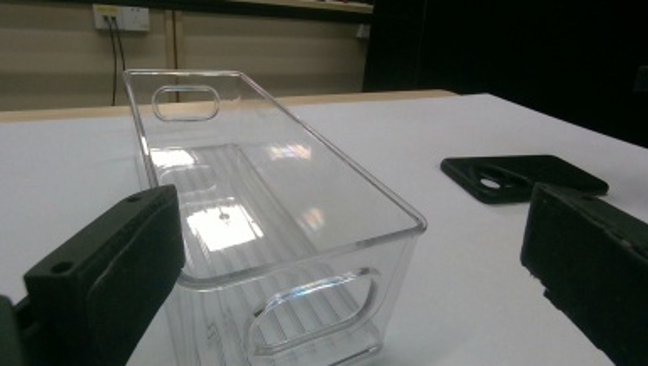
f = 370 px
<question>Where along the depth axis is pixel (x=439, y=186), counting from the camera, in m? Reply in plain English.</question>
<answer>The range from the camera to pixel (x=439, y=186) is 0.351 metres.</answer>
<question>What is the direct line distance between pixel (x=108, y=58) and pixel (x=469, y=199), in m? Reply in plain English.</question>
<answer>A string stretched from pixel (x=108, y=58) to pixel (x=469, y=199) would measure 1.412 metres.</answer>
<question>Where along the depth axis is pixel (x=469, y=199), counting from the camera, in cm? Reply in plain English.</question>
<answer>Measured from the camera, pixel (x=469, y=199) is 33.4 centimetres away.</answer>
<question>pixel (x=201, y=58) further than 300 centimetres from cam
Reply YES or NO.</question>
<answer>NO</answer>
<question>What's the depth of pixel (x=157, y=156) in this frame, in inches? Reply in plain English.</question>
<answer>Seen from the camera, pixel (x=157, y=156) lies at a depth of 13.0 inches.</answer>
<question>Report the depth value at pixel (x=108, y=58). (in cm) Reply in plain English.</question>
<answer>The camera sees pixel (x=108, y=58) at a depth of 130.0 centimetres.</answer>
